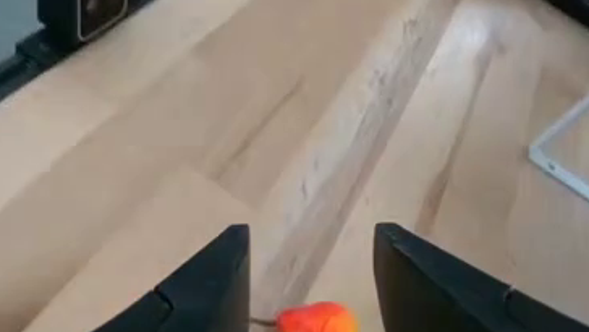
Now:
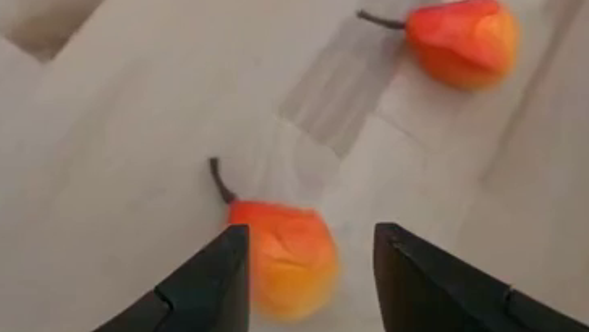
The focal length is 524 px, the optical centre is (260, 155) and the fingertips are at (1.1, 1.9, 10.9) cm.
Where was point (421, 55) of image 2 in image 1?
out of view
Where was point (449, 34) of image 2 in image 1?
out of view
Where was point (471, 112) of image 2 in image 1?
out of view
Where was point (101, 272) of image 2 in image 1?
out of view
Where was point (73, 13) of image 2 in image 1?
[17, 319]
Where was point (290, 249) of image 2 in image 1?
out of view
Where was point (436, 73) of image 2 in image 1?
out of view
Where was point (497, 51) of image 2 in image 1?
out of view
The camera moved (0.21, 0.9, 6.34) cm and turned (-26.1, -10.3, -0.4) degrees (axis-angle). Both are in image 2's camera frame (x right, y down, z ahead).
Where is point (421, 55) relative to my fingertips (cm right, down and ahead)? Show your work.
Match in image 1: out of view, so can't triangulate
Estimated depth ≈ 17.5 cm
Right of the camera = (x - centre x) * depth / focal length = (421 - 260) * 17.5 / 524 = 5.4 cm
Down from the camera = (y - centre y) * depth / focal length = (55 - 155) * 17.5 / 524 = -3.3 cm
From the fingertips = (right, down, depth) - fingertips = (5.4, -3.3, 17.5) - (1.1, 1.9, 10.9) = (4.3, -5.2, 6.6) cm
Would closing now pinch that exact spot? no
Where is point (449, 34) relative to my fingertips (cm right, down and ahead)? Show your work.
Match in image 1: out of view, so can't triangulate
Estimated depth ≈ 16.7 cm
Right of the camera = (x - centre x) * depth / focal length = (449 - 260) * 16.7 / 524 = 6.0 cm
Down from the camera = (y - centre y) * depth / focal length = (34 - 155) * 16.7 / 524 = -3.9 cm
From the fingertips = (right, down, depth) - fingertips = (6.0, -3.9, 16.7) - (1.1, 1.9, 10.9) = (4.9, -5.8, 5.8) cm
Would closing now pinch that exact spot? no
